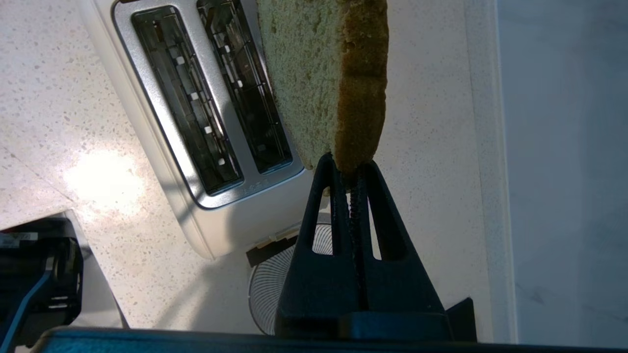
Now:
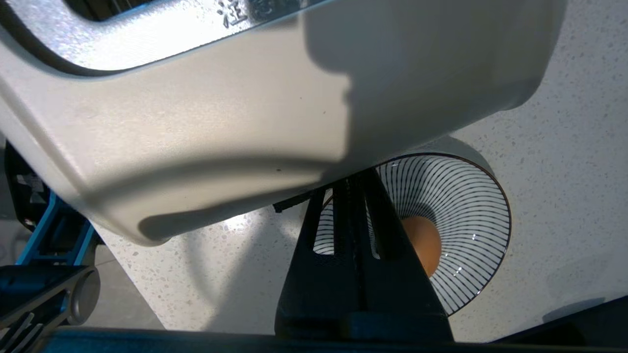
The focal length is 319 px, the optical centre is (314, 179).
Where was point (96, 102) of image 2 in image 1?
[212, 212]
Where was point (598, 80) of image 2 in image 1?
[400, 180]
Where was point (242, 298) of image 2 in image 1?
[206, 331]
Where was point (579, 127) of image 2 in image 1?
[397, 204]
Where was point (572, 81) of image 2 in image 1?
[387, 181]
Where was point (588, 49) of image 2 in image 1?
[390, 165]
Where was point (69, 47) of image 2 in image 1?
[207, 200]
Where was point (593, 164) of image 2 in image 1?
[411, 223]
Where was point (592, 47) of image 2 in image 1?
[392, 165]
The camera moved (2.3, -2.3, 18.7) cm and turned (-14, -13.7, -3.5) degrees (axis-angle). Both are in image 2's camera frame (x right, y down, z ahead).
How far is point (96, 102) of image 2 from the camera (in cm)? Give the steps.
Match in image 1: (212, 212)
Lens distortion: small
Corrected for the turn = (212, 212) rotated by (14, 13.7, 3.5) degrees = (292, 130)
Shift in x = 292 - 96 = 196 px
Pixels from centre = 292 - 314 = -22 px
Depth = (focal length * move right - pixels from centre * move ahead) / shift = (319 * 2.3 - (-22) * 18.7) / 196 = (733.7 - (-411.4)) / 196 = 1145.1 / 196 = 5.8 cm
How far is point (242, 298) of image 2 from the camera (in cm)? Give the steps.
Match in image 1: (206, 331)
Lens distortion: small
Corrected for the turn = (206, 331) rotated by (14, 13.7, 3.5) degrees = (286, 235)
Shift in y = 235 - 298 = -63 px
Pixels from centre = 235 - 179 = 56 px
Depth = (focal length * move down - pixels from centre * move ahead) / shift = (319 * (-2.3) - 56 * 18.7) / (-63) = (-733.7 - 1047.2) / (-63) = -1780.9 / (-63) = 28.3 cm
